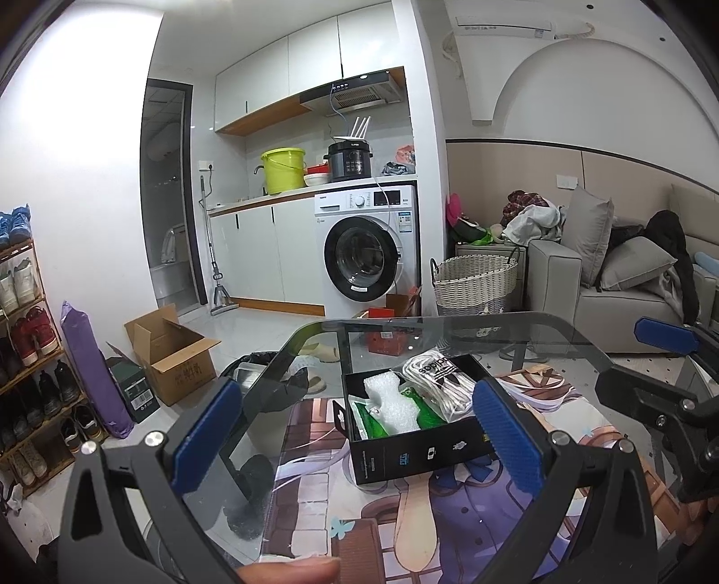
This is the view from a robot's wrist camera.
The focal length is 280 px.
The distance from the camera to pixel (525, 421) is 0.07 m.
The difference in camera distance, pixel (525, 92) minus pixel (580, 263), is 0.35 m.
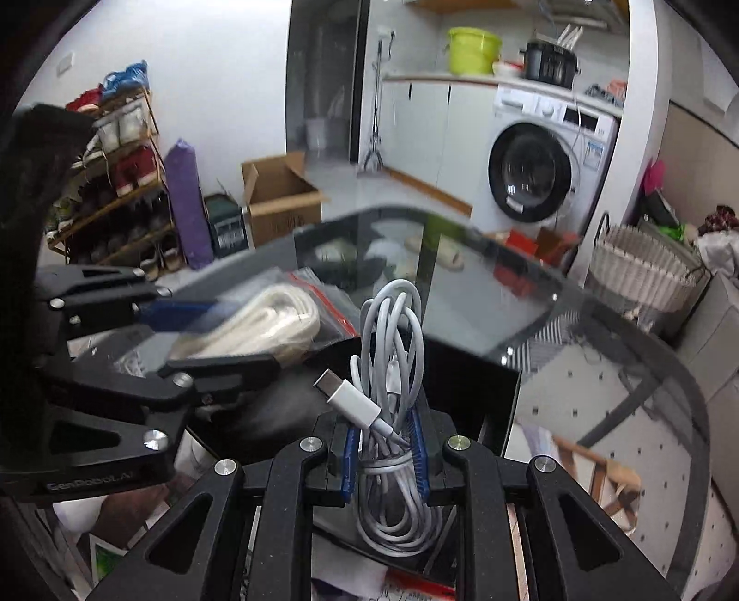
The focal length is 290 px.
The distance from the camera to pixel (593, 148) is 0.71 m.
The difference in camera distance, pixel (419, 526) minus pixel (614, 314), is -0.22 m.
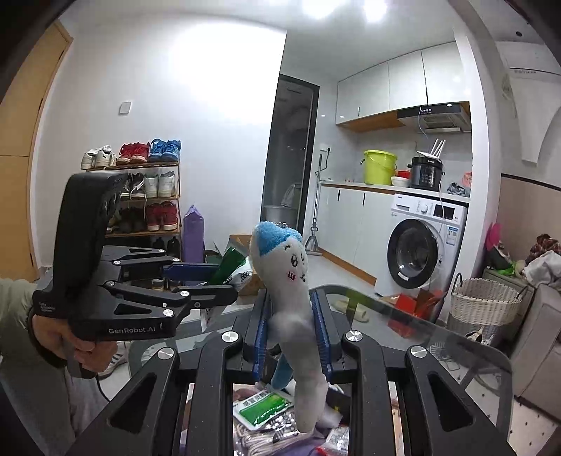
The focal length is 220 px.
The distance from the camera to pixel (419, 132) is 1.71 m.
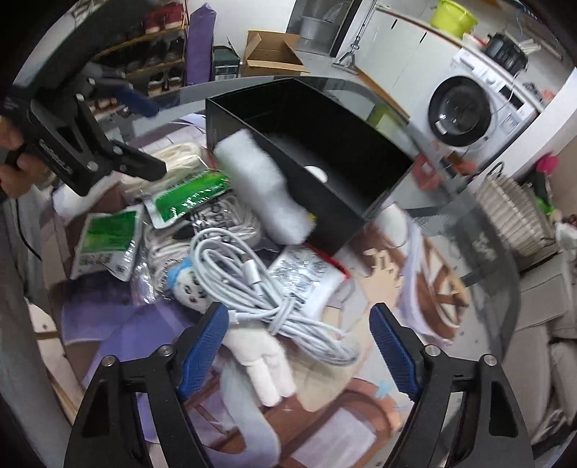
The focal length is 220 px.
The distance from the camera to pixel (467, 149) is 0.87 m.
